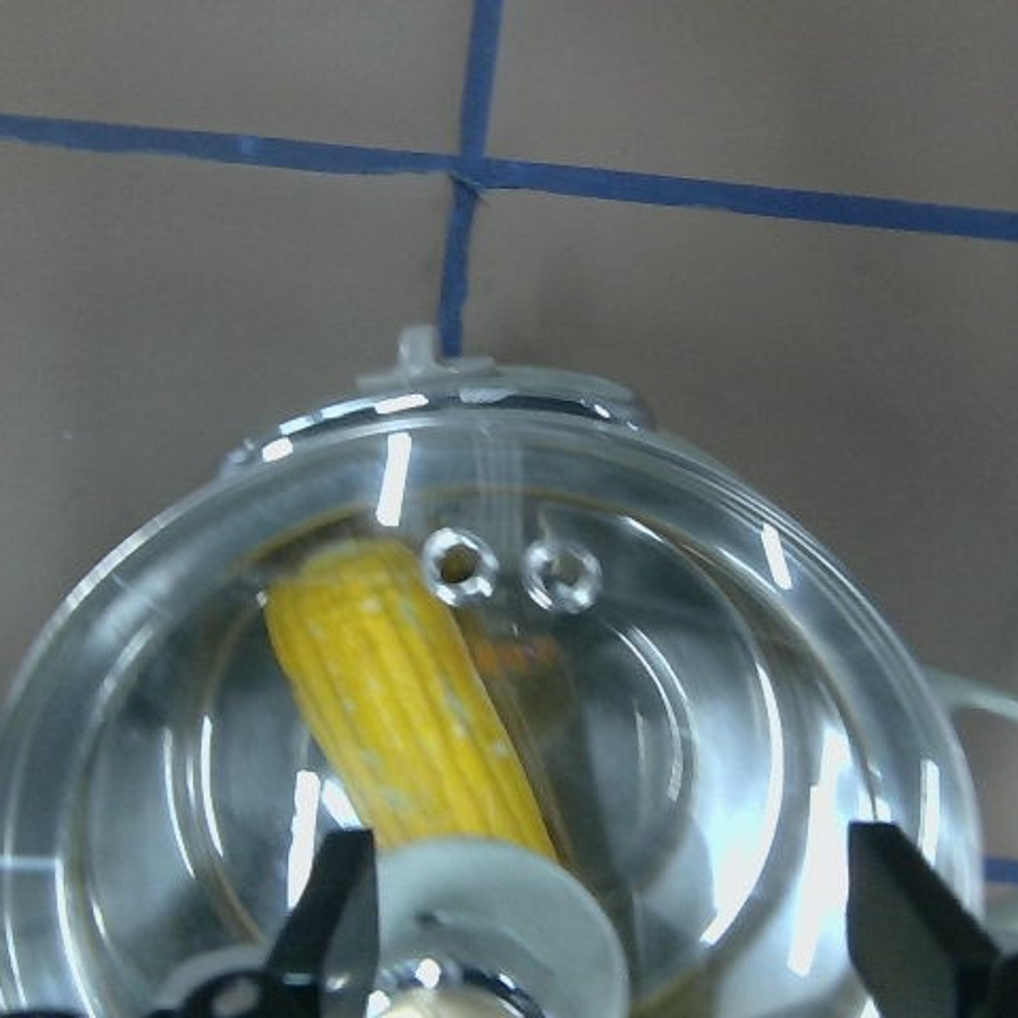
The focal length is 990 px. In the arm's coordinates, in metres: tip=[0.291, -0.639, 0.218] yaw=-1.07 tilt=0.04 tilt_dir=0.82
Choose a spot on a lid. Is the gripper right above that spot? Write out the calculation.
Lid: pixel (707, 700)
Where the gripper would land: (581, 671)
Gap right in the image ≈ 0.036 m
Gap up in the image ≈ -0.008 m
Image right, in the arm's axes = (cos(yaw), sin(yaw)) = (cos(-1.07), sin(-1.07)) = (0.480, -0.877)
Image up, in the arm's axes = (-sin(yaw), cos(yaw)) = (0.877, 0.480)
Move = gap right × image right + gap up × image up = 0.036 × (0.480, -0.877) + (-0.008) × (0.877, 0.480) = (0.010, -0.035) m
New position = tip + move = (0.291, -0.639) + (0.010, -0.035) = (0.301, -0.674) m
Distance to move = √(0.010² + (-0.035)²) = 0.036 m
Lined up (within 0.02 m)? 0.036 ≥ 0.02, so no
